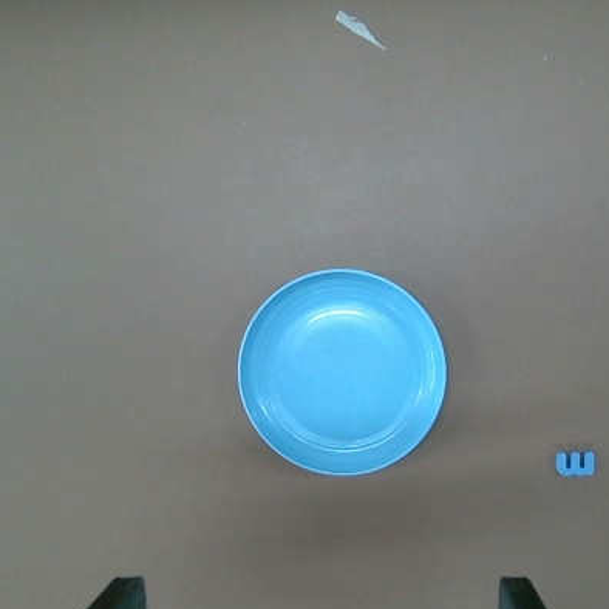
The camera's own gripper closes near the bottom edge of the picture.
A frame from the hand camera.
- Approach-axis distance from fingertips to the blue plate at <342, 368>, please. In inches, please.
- 17 inches.
